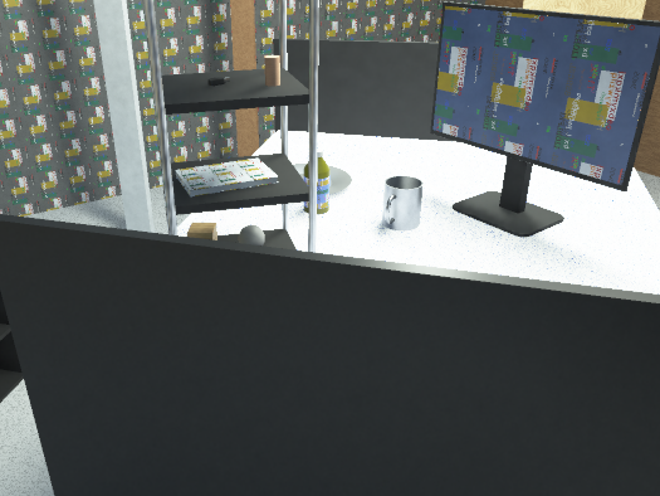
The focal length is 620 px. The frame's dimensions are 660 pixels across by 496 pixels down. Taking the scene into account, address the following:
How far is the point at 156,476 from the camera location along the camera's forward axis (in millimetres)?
1005

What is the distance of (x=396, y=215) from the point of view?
1449 mm

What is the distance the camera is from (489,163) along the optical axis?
189.0 cm

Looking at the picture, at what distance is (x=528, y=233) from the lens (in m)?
1.441

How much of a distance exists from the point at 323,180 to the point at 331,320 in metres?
0.761

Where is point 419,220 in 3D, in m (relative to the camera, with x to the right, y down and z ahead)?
(0.208, -0.063, 1.480)

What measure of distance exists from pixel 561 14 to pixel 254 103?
2.270 feet

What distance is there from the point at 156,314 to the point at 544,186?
122.3 cm

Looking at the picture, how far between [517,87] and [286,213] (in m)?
0.588

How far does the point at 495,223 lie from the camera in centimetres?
148.5

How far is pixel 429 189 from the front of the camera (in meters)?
1.697

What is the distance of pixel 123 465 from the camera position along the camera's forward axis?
1.012 meters

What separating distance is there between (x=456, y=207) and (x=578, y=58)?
16.83 inches

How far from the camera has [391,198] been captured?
1.413m

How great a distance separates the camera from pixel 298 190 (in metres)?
1.150

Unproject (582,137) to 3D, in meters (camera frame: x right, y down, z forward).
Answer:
(0.524, -0.229, 1.347)

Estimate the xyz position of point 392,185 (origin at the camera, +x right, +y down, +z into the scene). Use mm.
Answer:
(148, -148, 1498)
